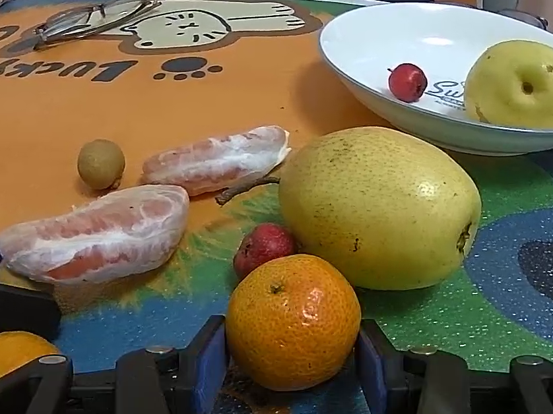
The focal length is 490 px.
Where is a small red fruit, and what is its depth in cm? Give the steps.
Position in the image: (268, 242)
Edge pixels: (233, 260), (289, 233)
Size in the image = √((289 − 233)² + (260 − 233)²) = 62 px
True size ≈ 2.4 cm
Depth = focal length × true size ÷ size in the image = 490 × 2.4 ÷ 62 = 19.0 cm
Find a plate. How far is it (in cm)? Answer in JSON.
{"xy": [363, 43], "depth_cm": 33.6}
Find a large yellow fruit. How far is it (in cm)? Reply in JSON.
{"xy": [374, 201], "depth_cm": 16.1}
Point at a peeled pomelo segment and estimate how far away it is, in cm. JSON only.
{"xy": [129, 231], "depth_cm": 18.2}
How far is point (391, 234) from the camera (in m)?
0.159
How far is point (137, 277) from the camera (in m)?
0.202
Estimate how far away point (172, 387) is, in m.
0.096
